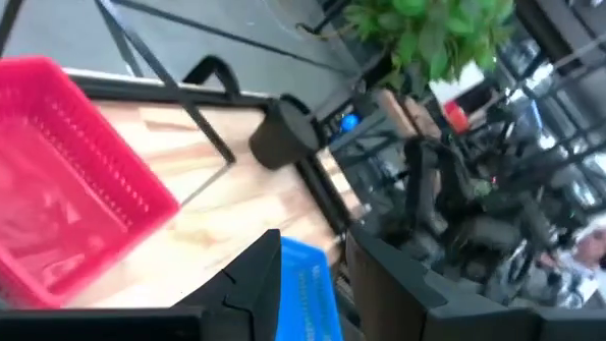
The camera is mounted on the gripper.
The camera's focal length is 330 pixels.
* **distance, fingertips to the red basket located at (x=36, y=173):** 25.6 centimetres
